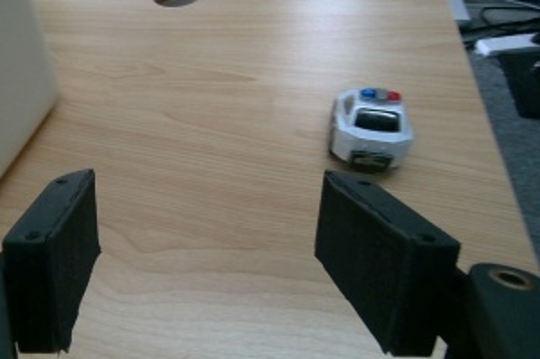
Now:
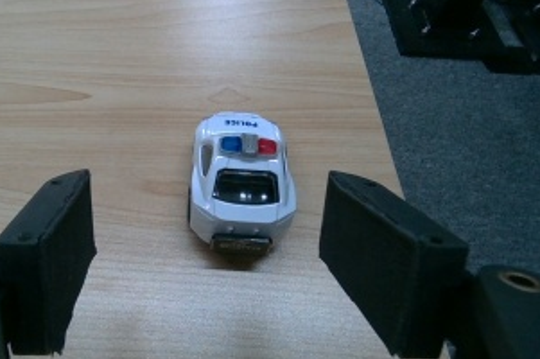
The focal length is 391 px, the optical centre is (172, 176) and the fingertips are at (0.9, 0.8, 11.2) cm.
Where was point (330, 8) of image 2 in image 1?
[441, 34]
